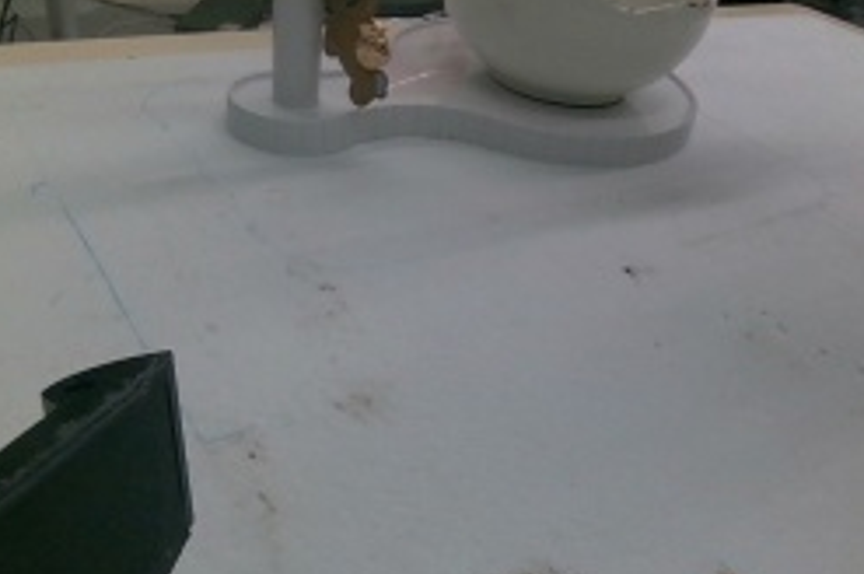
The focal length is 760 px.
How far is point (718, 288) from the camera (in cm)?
29.1
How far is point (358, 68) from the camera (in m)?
0.306
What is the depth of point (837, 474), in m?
0.220
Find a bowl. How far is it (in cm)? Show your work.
Pixel: (582, 1)
Endpoints: (452, 14), (711, 14)
Size in the image = 711 − 452 = 259 px
Real size ≈ 11.8 cm
Distance = focal length × real size ÷ size in the image = 760 × 11.8 ÷ 259 = 34.6 cm
